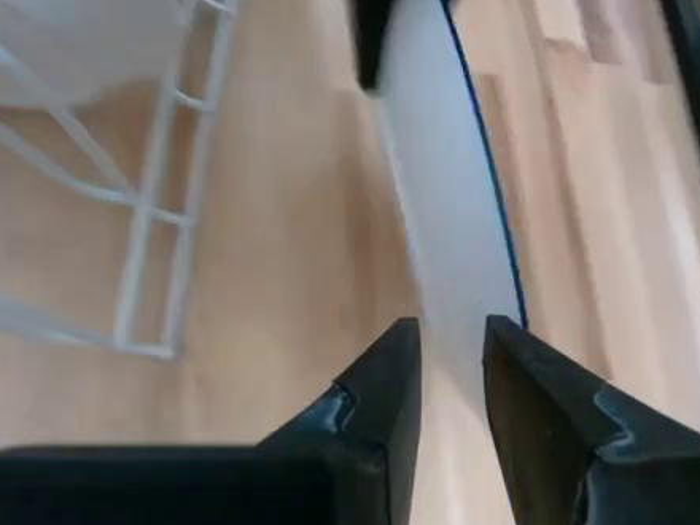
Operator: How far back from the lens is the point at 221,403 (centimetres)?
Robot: 27.6 cm
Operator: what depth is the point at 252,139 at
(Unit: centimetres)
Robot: 31.8 cm
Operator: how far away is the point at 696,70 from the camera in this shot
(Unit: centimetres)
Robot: 41.4 cm
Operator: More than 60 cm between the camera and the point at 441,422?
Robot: no
